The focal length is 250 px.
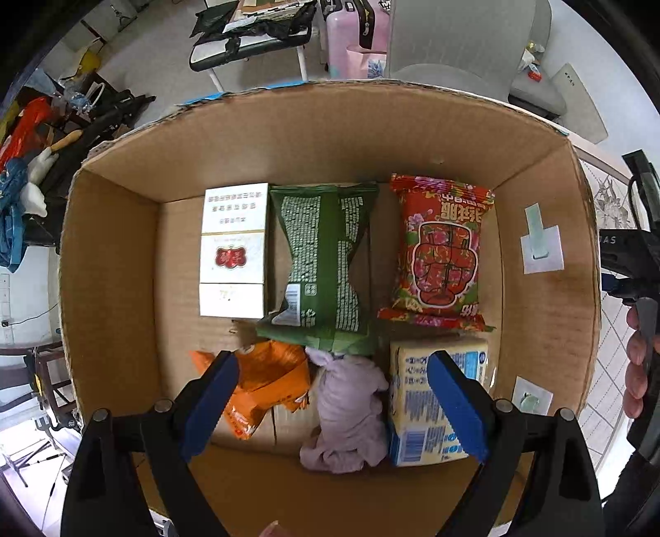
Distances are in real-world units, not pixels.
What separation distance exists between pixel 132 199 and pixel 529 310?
342 millimetres

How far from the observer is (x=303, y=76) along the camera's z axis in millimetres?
749

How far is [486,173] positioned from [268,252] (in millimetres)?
186

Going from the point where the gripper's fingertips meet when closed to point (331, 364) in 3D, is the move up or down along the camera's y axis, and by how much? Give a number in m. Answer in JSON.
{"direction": "down", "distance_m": 0.024}

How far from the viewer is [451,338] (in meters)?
0.16

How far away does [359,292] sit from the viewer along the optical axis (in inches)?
7.64

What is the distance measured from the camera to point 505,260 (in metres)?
0.18

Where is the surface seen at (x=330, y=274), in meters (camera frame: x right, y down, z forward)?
(-0.001, -0.003, 0.148)

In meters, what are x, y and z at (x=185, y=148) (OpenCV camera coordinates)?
(-0.091, -0.082, 0.122)

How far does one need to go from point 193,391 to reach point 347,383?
0.359 feet

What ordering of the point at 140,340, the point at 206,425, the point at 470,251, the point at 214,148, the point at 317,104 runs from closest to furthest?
the point at 206,425 < the point at 317,104 < the point at 214,148 < the point at 470,251 < the point at 140,340

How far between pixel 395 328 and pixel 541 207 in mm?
145

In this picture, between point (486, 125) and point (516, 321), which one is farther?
point (516, 321)

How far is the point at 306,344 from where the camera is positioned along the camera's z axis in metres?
0.17

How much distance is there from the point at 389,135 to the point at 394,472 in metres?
0.25

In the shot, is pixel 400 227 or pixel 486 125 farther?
pixel 400 227

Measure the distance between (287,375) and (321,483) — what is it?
10.3 centimetres

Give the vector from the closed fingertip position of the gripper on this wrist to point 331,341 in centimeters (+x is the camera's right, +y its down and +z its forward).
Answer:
(0.0, 0.5, 3.4)

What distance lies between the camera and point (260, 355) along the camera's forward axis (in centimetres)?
16.5

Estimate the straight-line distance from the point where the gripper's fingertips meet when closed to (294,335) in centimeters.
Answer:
4.1

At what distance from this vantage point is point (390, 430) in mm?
158

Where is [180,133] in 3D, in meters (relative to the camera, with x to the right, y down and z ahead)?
(-0.087, -0.084, 0.107)

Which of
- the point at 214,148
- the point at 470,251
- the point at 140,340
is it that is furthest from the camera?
the point at 140,340

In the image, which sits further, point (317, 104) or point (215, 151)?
point (215, 151)

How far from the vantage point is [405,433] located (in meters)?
0.14

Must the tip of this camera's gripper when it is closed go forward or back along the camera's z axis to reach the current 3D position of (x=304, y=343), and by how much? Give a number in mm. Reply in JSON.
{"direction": "forward", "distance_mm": 39}

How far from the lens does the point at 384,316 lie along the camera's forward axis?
162mm
